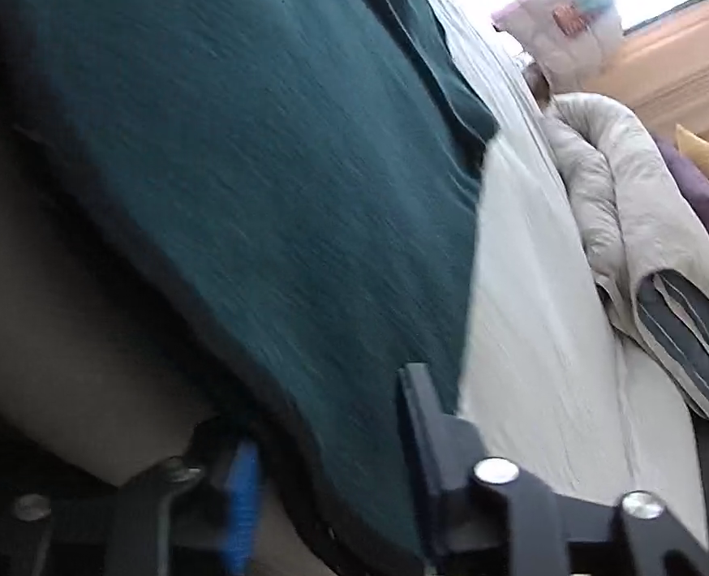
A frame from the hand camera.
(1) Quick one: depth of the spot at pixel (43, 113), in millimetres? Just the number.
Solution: 74
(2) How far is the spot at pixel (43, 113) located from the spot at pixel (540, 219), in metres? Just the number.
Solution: 0.647
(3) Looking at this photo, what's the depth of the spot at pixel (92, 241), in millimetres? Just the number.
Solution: 90
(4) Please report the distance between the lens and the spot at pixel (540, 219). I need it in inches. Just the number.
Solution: 25.1
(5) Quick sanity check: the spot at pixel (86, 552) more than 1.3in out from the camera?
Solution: Yes
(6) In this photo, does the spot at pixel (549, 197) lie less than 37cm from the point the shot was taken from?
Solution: No
